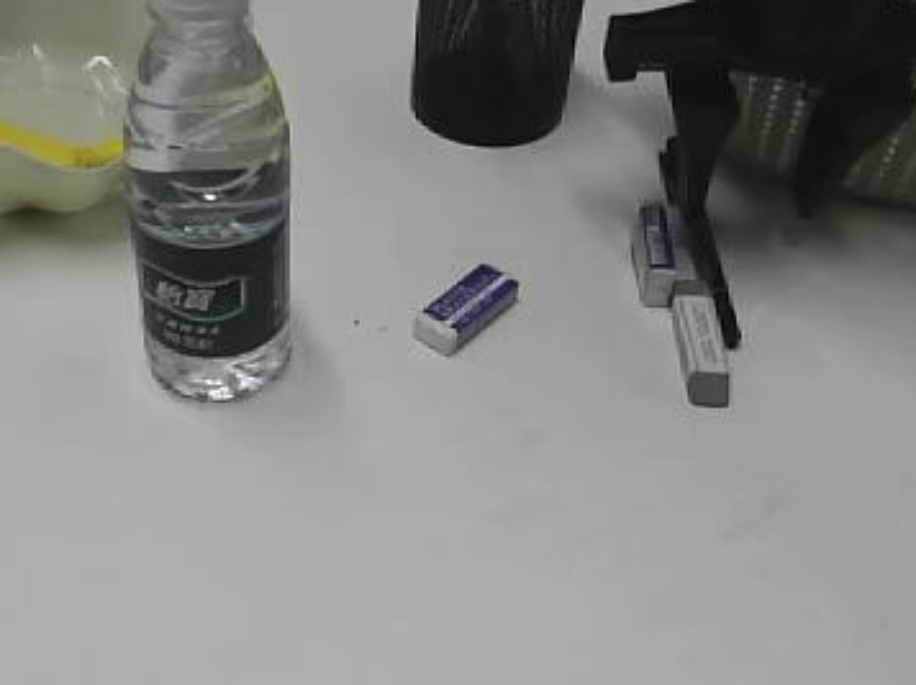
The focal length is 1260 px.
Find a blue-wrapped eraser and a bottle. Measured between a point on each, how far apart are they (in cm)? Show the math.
Blue-wrapped eraser: at (486, 293), depth ≈ 51.9 cm
Bottle: at (206, 157), depth ≈ 41.1 cm
Gap in the image plane ≈ 11.1 cm
Depth gap = 51.9 − 41.1 = 10.8 cm
Distance = √(gap in the image plane² + depth gap²) = √(11.1² + 10.8²) = 15.5 cm
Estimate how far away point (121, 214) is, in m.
0.574
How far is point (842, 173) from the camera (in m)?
0.531
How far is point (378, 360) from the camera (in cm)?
51.2
